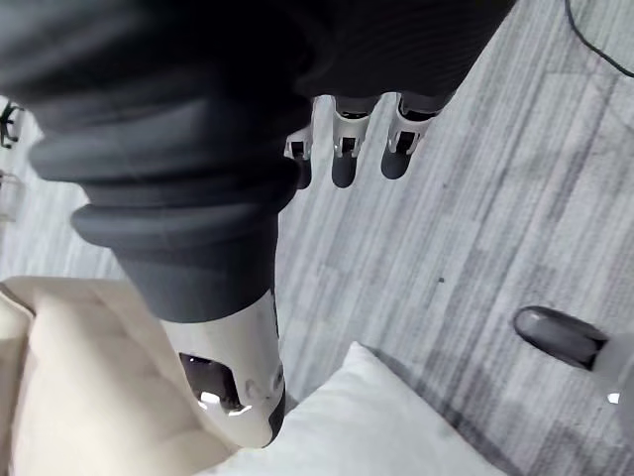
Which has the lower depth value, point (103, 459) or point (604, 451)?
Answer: Point (604, 451)
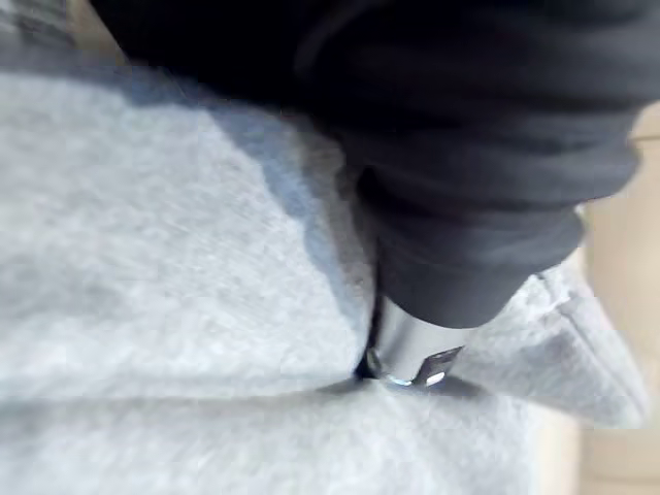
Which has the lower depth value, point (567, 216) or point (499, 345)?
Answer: Point (567, 216)
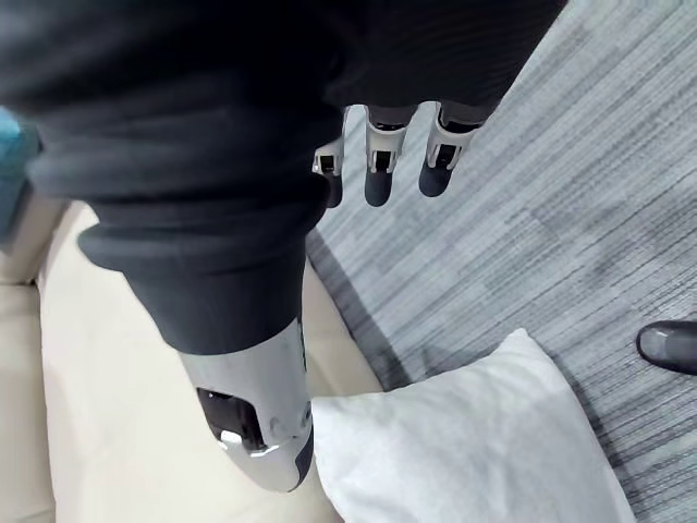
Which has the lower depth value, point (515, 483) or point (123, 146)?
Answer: Point (123, 146)
